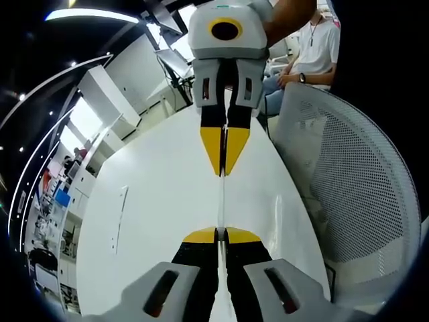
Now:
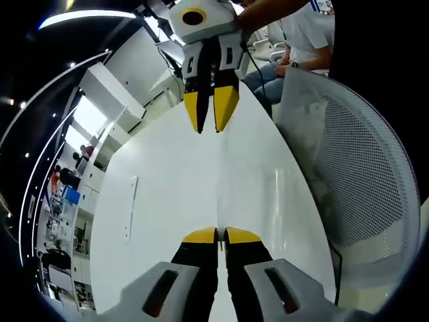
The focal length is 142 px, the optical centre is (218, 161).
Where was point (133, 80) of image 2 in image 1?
[130, 87]
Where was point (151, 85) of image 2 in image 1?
[148, 93]
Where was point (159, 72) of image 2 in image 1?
[156, 80]
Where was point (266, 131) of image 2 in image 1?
[262, 147]
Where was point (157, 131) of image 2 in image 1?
[150, 140]
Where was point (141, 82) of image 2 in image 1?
[138, 90]
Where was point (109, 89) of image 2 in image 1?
[107, 93]
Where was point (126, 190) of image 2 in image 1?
[116, 198]
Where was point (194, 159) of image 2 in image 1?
[186, 172]
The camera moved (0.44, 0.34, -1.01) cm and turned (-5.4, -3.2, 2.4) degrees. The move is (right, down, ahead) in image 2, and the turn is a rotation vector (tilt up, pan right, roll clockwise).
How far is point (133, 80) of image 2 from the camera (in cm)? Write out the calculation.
Same point in image 1: (130, 87)
Lens distortion: too large to triangulate
Estimated depth ≈ 369.6 cm
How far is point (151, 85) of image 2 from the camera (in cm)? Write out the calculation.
Same point in image 1: (148, 93)
Lens distortion: too large to triangulate
Estimated depth ≈ 402.9 cm
